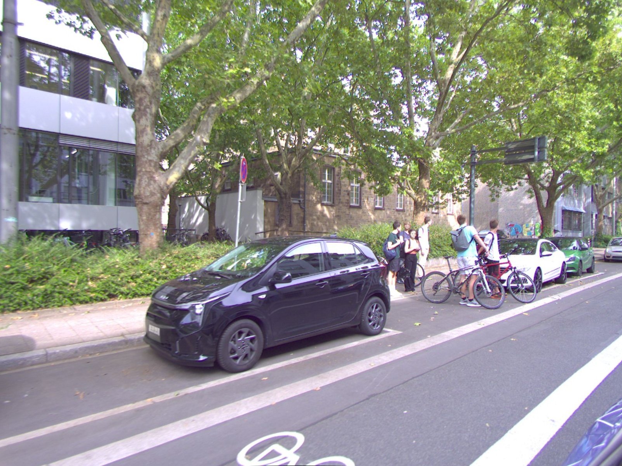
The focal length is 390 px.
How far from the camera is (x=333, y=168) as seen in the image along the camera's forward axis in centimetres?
3337

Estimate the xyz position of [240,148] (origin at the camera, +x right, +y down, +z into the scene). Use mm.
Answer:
(-4485, -5198, 24493)

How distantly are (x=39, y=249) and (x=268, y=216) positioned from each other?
22.0 meters

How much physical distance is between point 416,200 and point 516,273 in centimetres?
739

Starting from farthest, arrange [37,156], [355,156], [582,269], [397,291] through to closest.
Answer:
[355,156]
[37,156]
[582,269]
[397,291]

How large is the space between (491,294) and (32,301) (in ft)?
28.2

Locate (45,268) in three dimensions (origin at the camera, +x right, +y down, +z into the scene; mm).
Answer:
(-4511, 571, 6429)

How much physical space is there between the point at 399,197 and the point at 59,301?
3652 centimetres

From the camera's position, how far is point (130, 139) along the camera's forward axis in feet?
63.2

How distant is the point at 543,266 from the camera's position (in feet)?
35.0

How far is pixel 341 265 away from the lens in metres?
6.25

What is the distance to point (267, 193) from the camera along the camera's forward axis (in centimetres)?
3379

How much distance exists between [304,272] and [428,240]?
7057 mm

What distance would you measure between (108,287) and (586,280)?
13.6 m

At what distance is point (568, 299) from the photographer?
897cm

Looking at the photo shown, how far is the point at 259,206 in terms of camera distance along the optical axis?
1086 inches

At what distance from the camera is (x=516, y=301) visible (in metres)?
8.69

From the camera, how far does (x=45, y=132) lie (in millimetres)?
17032

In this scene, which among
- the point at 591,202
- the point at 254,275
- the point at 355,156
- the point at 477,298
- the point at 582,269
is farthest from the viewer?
the point at 591,202

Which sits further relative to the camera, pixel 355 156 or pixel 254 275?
pixel 355 156

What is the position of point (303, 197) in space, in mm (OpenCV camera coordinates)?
(-585, -2760, 30826)

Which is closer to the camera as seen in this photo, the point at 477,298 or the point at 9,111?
the point at 9,111

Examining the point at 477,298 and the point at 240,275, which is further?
the point at 477,298
